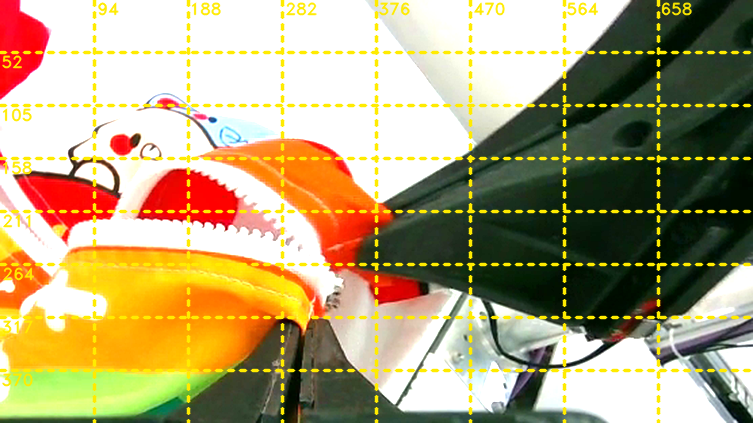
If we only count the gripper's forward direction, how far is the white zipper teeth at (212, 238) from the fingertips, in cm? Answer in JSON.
{"answer_cm": 1}
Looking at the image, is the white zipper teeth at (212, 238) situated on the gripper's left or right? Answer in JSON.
{"answer": "left"}
